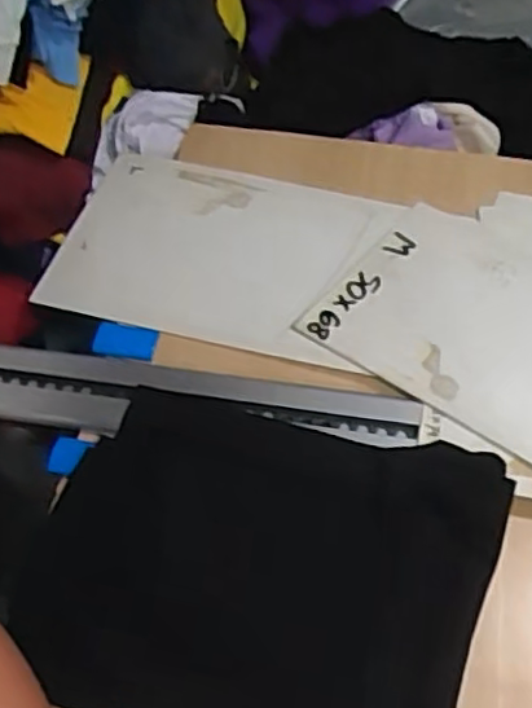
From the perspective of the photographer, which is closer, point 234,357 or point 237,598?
point 237,598

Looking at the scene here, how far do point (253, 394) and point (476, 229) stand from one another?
359 millimetres

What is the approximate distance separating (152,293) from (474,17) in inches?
31.69

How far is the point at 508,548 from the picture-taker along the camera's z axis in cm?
72.6

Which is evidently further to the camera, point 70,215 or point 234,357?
point 70,215

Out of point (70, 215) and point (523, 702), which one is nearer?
point (523, 702)

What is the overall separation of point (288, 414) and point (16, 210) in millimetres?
459

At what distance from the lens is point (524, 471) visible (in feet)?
2.499

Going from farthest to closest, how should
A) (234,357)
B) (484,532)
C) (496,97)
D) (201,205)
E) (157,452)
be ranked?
(496,97), (201,205), (234,357), (157,452), (484,532)

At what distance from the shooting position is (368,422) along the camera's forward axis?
0.811 metres

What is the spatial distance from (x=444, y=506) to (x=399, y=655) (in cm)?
14.4

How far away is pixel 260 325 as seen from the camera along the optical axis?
0.895 meters

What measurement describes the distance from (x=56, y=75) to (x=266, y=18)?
495mm

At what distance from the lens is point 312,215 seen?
3.241ft

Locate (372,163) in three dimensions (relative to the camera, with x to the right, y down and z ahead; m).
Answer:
(0.139, -0.247, 1.063)

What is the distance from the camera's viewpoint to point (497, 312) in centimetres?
89.4

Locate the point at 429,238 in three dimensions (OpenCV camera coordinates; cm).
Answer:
(19.5, -13.7, 96.4)

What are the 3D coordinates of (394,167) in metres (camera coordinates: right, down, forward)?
(0.166, -0.240, 1.053)

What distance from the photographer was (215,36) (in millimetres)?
1200

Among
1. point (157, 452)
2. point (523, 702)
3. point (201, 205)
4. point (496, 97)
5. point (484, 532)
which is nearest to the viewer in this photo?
point (523, 702)

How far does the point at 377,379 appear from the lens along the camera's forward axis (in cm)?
84.6

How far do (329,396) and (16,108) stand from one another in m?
0.525

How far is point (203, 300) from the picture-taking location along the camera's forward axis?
0.926 metres
